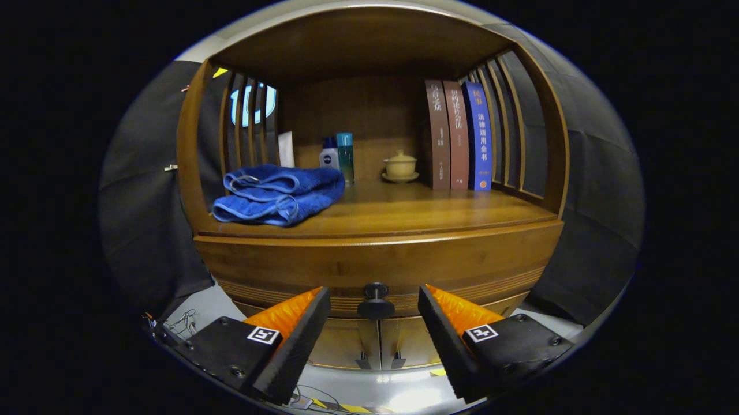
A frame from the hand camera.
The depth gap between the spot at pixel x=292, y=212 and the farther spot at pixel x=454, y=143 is 12 cm.
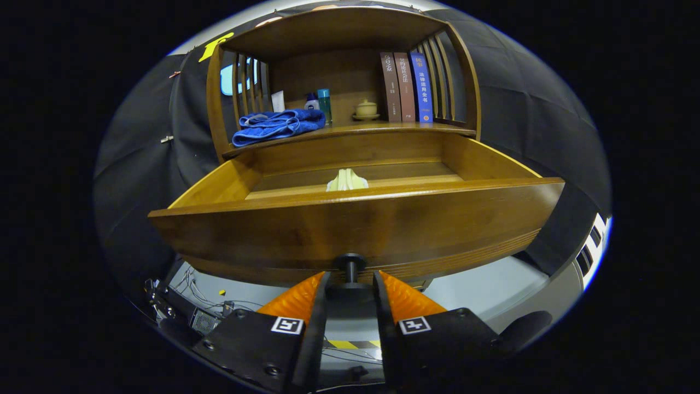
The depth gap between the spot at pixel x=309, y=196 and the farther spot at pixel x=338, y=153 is 27 cm.
